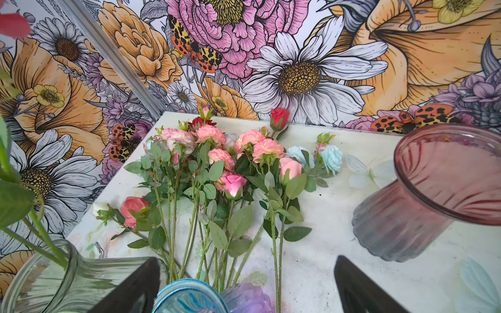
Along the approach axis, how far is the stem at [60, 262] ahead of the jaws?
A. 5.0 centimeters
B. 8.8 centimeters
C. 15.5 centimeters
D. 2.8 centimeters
B
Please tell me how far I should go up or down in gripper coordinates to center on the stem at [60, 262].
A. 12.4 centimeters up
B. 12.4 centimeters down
B
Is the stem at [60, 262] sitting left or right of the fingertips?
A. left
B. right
A
